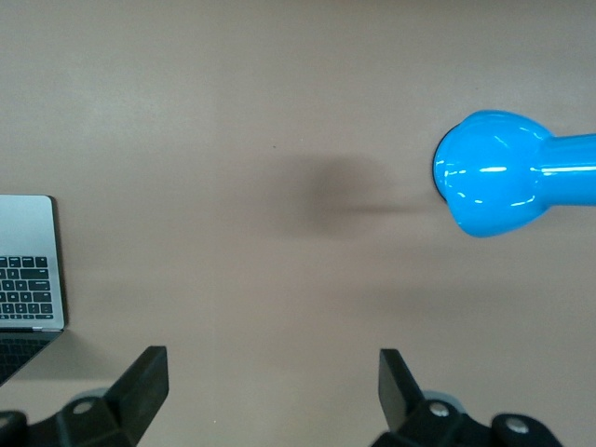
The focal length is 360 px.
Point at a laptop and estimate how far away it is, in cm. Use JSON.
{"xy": [32, 297], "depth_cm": 54.8}
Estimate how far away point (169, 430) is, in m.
0.604
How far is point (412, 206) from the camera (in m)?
0.556
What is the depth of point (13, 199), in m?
0.522
